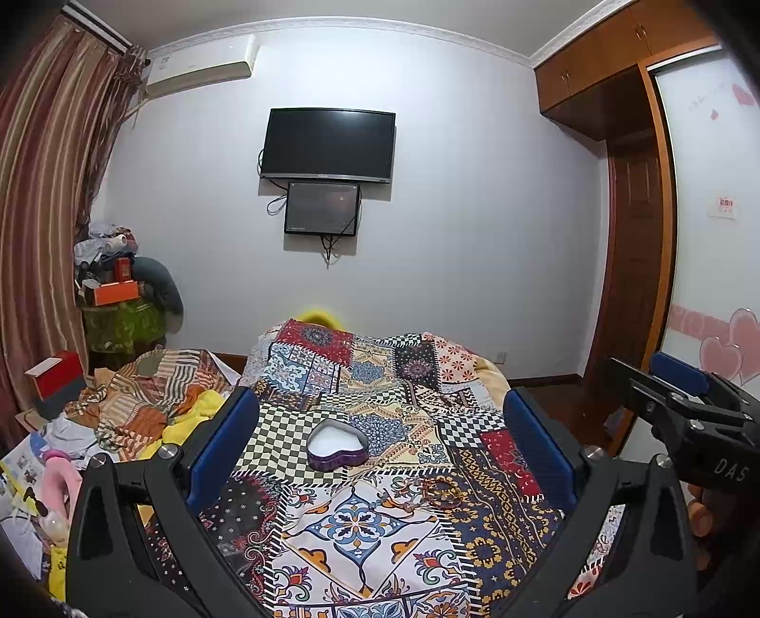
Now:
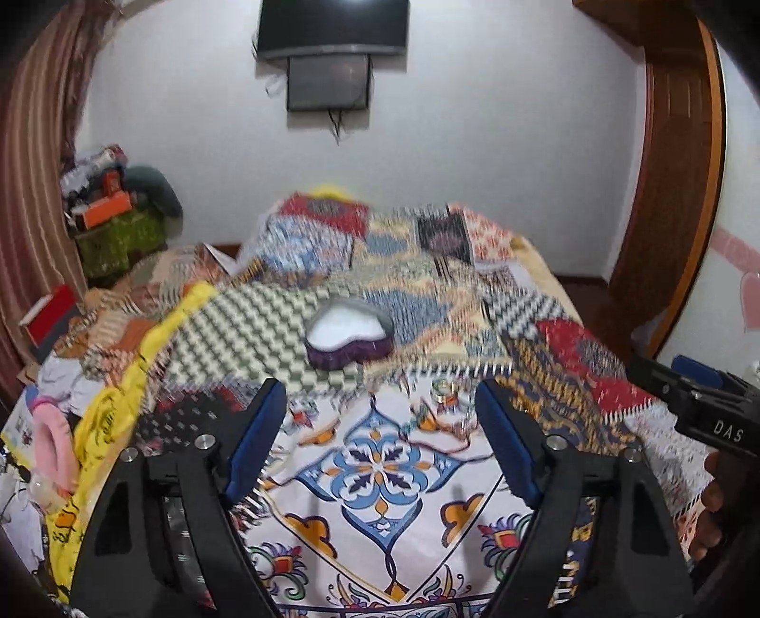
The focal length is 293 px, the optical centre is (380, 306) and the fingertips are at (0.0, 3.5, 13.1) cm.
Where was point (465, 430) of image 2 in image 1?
[411, 506]
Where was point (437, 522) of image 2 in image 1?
[389, 551]
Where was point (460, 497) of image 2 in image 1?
[403, 540]
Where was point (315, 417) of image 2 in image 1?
[314, 498]
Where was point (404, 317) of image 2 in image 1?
[377, 435]
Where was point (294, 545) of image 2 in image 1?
[304, 566]
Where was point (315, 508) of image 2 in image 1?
[317, 545]
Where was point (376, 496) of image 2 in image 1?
[354, 537]
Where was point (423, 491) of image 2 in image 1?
[381, 536]
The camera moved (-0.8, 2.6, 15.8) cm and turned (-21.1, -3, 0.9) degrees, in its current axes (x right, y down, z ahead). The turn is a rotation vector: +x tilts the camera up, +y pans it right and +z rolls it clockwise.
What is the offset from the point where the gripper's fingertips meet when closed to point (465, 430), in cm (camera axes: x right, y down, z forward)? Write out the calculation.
Same point in image 1: (411, 506)
Lens distortion: too large to triangulate
Estimated depth ≈ 21.2 cm
Right of the camera ≈ 6.8 cm
Down from the camera ≈ 9.9 cm
From the fingertips = (right, down, depth) − fingertips = (6.8, 9.9, 21.2) − (0.0, 3.5, 13.1) = (6.8, 6.4, 8.1) cm
Between the fingers? no
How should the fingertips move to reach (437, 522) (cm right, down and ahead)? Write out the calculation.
Same point in image 1: (389, 551)
Lens distortion: too large to triangulate
Estimated depth ≈ 13.5 cm
Right of the camera ≈ 3.3 cm
Down from the camera ≈ 12.7 cm
From the fingertips = (right, down, depth) − fingertips = (3.3, 12.7, 13.5) − (0.0, 3.5, 13.1) = (3.3, 9.2, 0.4) cm
Between the fingers? no
